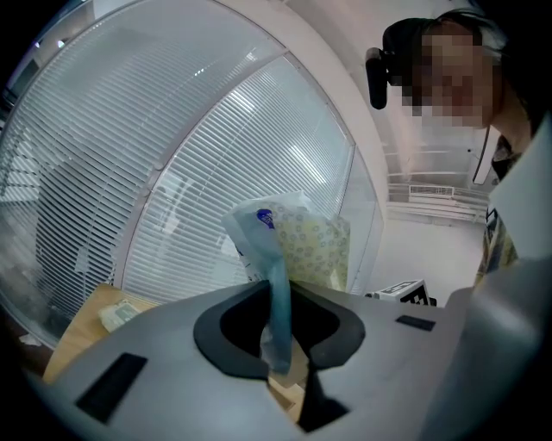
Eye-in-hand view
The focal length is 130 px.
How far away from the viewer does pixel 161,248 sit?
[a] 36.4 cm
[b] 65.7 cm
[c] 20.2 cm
a
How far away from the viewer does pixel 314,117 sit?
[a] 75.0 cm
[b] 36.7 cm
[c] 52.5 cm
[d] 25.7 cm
a
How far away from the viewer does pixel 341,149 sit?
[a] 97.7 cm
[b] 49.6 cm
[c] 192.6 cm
a
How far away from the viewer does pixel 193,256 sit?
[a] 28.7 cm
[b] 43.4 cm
b
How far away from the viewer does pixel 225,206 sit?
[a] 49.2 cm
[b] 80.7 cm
a
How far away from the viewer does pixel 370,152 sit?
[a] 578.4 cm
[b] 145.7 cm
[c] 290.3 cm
b
